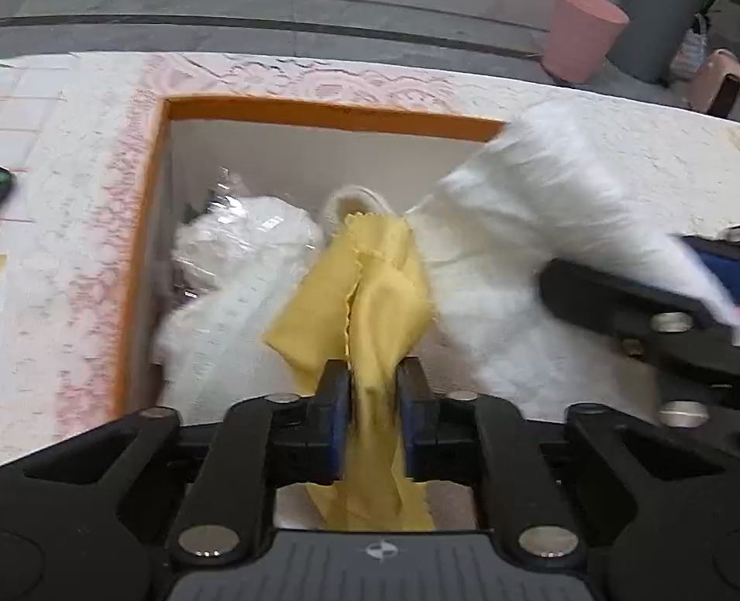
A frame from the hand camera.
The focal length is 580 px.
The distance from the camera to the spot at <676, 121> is 61.1 centimeters.
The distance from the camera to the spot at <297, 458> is 9.4 centimeters.
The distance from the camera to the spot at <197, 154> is 26.8 centimeters.
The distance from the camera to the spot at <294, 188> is 29.4 centimeters.
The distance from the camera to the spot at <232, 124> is 26.0 centimeters.
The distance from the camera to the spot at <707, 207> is 51.1 centimeters.
